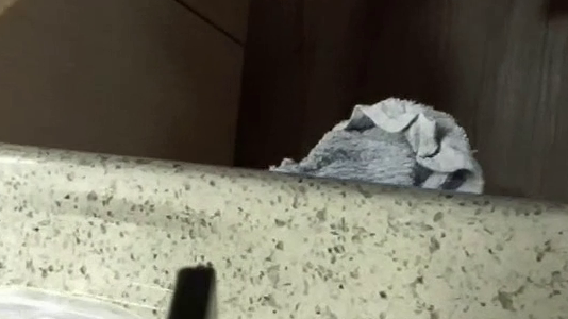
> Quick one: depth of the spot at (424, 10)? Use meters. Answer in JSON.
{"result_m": 1.23}
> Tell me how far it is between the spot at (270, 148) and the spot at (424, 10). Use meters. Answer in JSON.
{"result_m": 0.32}
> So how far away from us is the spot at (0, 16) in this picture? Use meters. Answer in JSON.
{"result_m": 0.57}
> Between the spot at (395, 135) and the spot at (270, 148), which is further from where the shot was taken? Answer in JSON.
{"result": "spot at (270, 148)"}
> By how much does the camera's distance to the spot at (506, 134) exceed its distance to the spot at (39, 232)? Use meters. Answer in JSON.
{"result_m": 0.79}
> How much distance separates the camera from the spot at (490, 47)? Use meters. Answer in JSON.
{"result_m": 1.21}
